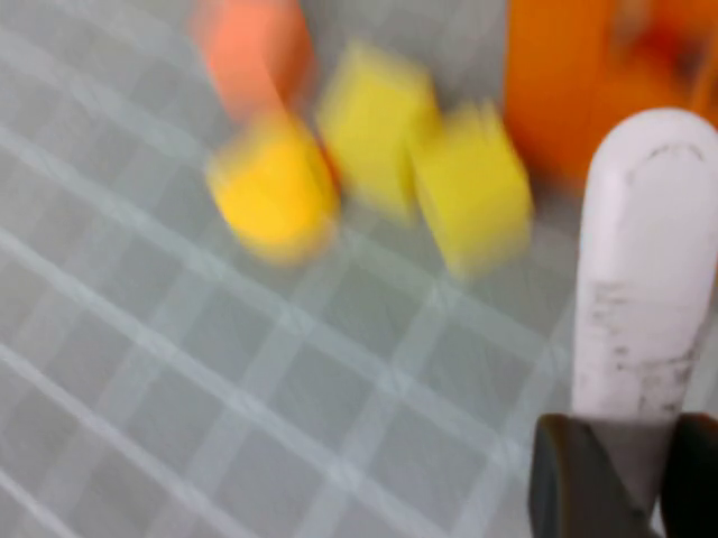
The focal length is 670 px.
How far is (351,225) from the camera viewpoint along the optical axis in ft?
1.07

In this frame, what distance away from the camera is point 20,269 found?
35.1 centimetres

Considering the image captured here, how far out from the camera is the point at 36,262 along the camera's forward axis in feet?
1.15

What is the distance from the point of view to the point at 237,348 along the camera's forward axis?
0.32 metres

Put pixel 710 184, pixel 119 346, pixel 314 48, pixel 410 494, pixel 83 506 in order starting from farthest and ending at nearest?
pixel 314 48
pixel 119 346
pixel 83 506
pixel 410 494
pixel 710 184

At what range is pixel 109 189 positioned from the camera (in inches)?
14.21

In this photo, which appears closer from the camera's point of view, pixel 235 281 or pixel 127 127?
pixel 235 281

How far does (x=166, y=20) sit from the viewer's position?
39.6 centimetres

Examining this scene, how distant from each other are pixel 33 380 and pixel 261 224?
0.13 meters

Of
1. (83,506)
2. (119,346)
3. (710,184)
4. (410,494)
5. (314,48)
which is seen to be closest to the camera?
(710,184)

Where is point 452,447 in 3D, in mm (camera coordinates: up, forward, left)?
(-67, 281, -42)

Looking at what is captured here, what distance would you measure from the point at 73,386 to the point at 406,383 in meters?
0.16

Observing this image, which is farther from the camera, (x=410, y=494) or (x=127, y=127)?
(x=127, y=127)

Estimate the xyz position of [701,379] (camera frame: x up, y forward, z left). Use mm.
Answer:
(-36, 265, -136)

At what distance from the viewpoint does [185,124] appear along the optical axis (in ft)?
1.21

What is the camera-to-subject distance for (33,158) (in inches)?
14.81

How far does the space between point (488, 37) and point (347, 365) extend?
191 millimetres

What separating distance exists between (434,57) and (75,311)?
8.90 inches

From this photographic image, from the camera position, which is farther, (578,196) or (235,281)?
(235,281)

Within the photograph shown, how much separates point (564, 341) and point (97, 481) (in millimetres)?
215

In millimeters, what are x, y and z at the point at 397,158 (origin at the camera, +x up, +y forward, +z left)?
(56, 293, -19)

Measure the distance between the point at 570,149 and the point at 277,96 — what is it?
14.9cm

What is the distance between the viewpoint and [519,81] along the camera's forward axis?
261mm
